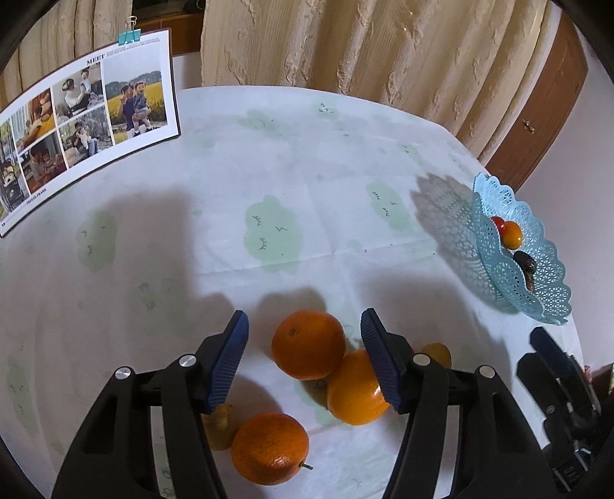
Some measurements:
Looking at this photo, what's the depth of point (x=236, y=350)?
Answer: 9.7 cm.
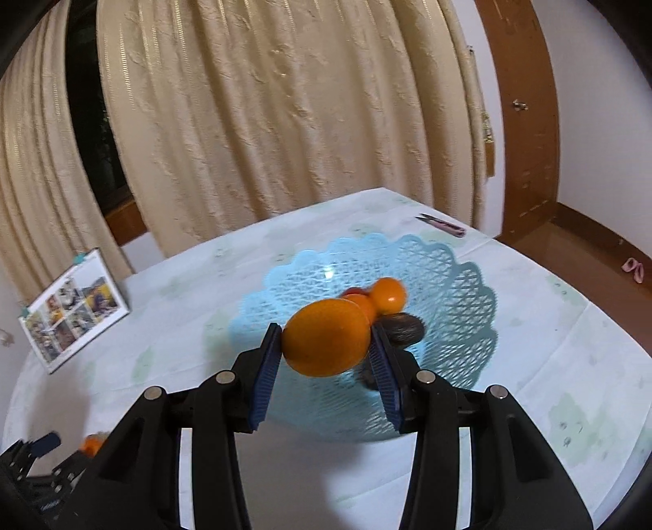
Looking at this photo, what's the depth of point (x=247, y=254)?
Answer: 43.4 cm.
